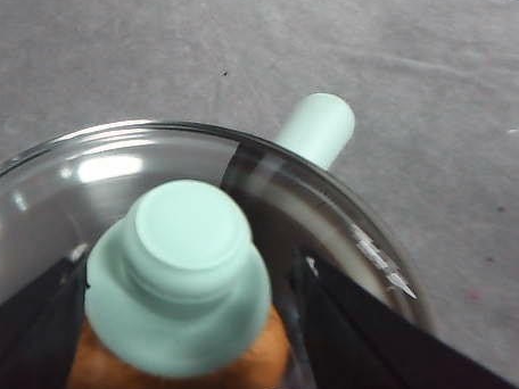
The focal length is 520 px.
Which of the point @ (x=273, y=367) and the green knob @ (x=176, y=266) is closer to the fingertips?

My pick is the green knob.

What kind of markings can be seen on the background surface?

Small dark specks and faint smudges

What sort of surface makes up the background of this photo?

A plain grey surface

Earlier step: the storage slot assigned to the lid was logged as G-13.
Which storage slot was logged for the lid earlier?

G-13

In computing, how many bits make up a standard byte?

A standard byte is made up of eight bits.

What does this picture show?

A close view of a clear lid with a pale mint-green knob, with a matching handle sticking out behind it and something orange visible underneath.

